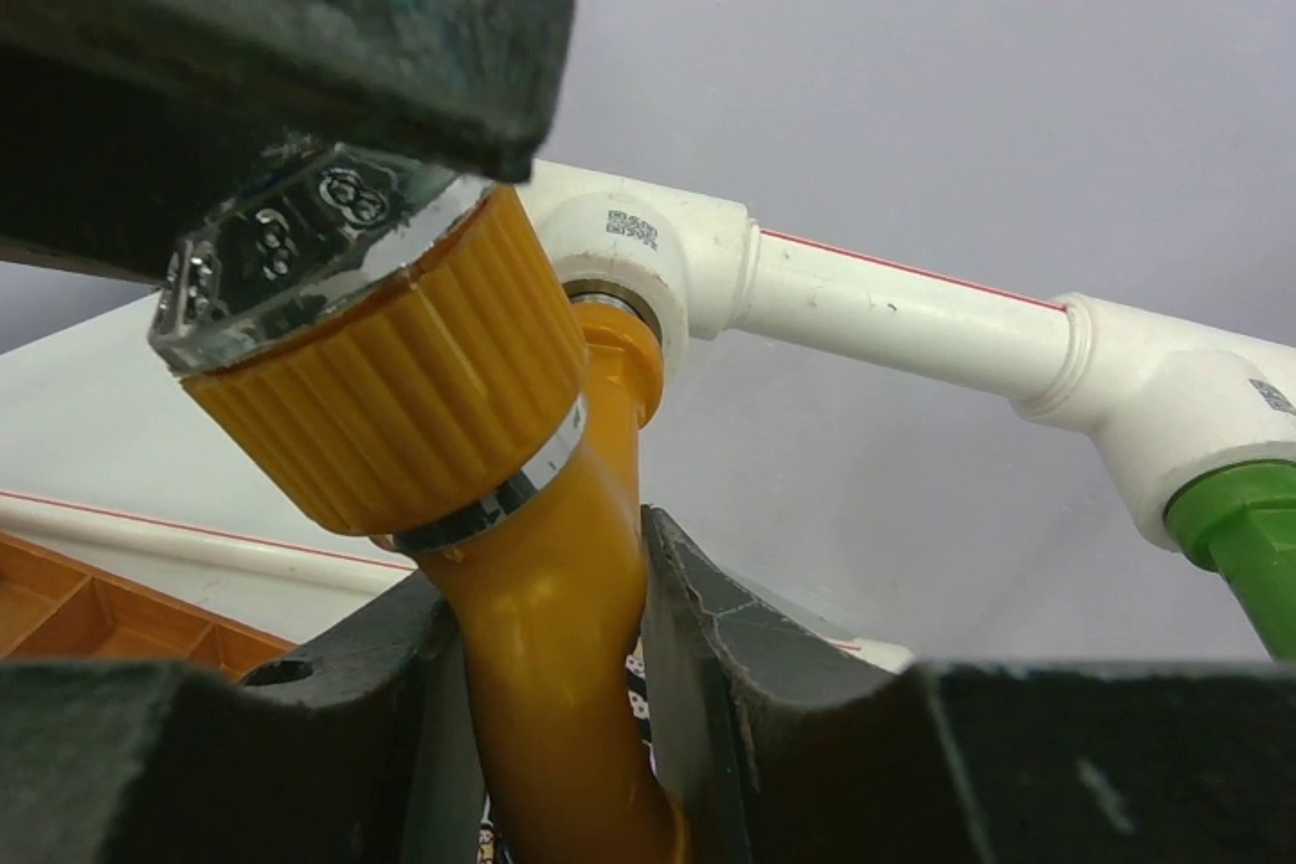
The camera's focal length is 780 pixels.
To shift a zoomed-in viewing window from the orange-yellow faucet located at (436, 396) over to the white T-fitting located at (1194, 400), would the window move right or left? Right
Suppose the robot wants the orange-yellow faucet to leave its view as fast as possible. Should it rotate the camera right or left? Right
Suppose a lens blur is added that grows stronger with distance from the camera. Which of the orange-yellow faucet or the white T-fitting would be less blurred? The orange-yellow faucet
